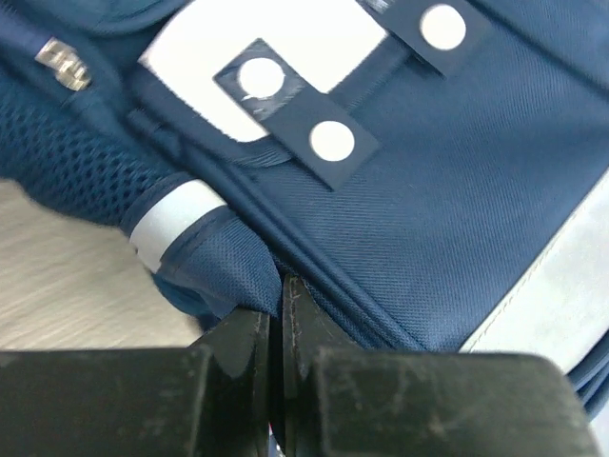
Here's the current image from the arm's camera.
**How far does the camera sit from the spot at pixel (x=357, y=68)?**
Roughly 166 millimeters from the viewpoint.

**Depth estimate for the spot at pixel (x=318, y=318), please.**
Maybe 97 millimeters.

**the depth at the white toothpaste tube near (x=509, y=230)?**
There isn't a white toothpaste tube in this view.

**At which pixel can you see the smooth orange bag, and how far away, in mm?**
I can't find the smooth orange bag in this picture.

